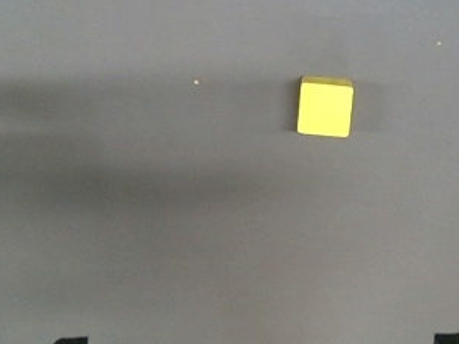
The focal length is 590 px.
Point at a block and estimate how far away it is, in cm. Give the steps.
Location: (325, 104)
Opposite edges: (323, 134), (328, 77)
Span in pixels = sqrt((328 - 323)^2 + (134 - 77)^2) = 57 px
Physical span: about 5.4 cm
Depth = focal length * physical span / span in pixels = 590 * 5.4 / 57 = 55.9 cm
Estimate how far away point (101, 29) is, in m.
0.591
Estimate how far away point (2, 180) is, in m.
0.636
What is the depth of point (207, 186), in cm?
62.9
